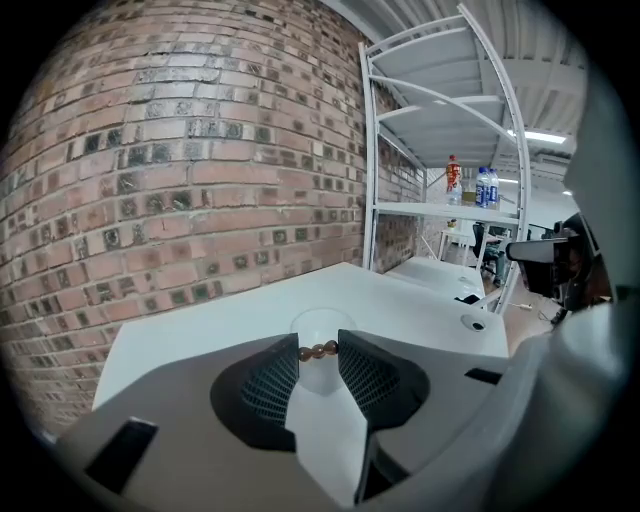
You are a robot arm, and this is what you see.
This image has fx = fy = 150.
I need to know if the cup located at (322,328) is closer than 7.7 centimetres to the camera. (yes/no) No
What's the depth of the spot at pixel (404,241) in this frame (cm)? 114.0 centimetres
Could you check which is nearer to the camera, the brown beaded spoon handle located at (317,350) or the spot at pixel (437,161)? The brown beaded spoon handle located at (317,350)
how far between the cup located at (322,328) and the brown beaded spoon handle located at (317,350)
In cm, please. 7.1 centimetres
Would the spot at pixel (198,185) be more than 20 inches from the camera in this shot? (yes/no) No
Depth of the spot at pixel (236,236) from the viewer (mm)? 377 millimetres
